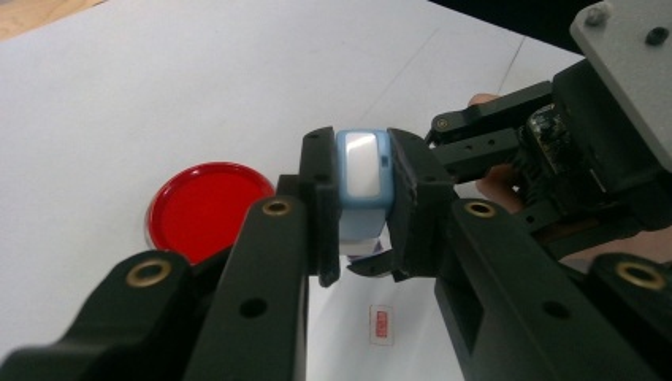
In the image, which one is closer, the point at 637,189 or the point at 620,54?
the point at 620,54

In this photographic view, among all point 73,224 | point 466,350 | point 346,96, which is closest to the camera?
point 466,350

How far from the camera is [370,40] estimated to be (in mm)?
367

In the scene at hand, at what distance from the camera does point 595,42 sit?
10.0 cm

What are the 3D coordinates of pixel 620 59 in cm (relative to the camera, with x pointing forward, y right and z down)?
(9.9, 8.2, -3.8)

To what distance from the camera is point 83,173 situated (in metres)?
0.227

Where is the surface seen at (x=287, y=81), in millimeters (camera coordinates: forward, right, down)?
(309, -44, -98)

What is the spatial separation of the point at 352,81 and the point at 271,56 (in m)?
0.082

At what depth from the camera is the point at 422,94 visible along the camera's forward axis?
32.3 cm

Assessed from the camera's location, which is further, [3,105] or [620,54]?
[3,105]

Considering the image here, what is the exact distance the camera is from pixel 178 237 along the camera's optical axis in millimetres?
196

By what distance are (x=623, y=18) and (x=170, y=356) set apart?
0.141 meters

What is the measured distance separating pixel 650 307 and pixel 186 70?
329 mm

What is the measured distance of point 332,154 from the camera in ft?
0.332

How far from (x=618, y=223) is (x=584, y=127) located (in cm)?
4.3

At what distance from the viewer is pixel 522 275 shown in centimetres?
6.0

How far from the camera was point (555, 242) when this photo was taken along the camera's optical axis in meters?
0.138

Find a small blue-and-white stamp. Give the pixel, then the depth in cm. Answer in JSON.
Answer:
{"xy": [362, 178], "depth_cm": 10.5}
